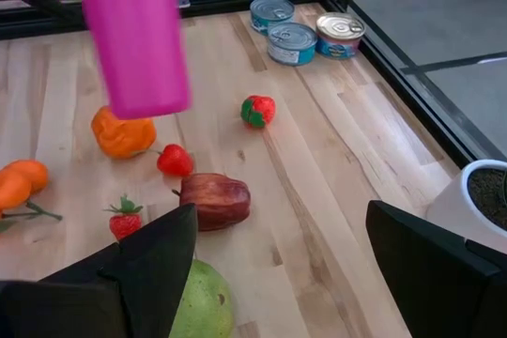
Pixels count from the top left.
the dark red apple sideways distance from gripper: left: 0.055 meters
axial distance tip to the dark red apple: 0.180 meters
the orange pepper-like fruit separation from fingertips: 0.310 meters
